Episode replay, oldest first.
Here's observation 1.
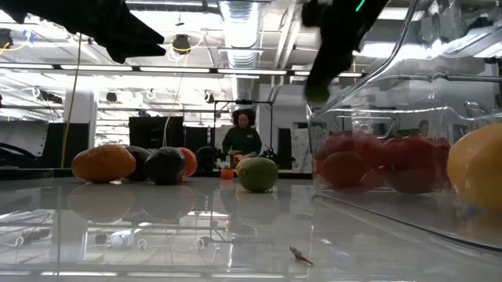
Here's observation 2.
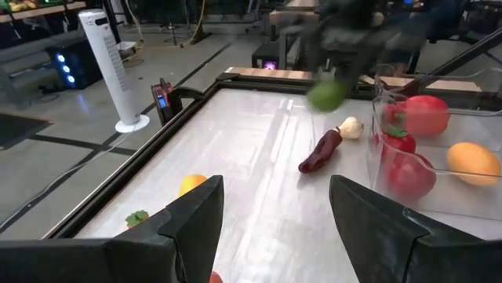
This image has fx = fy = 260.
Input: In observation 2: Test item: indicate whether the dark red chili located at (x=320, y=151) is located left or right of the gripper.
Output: Right
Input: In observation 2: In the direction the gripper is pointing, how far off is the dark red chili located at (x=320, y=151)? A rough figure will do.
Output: Roughly 33 centimetres
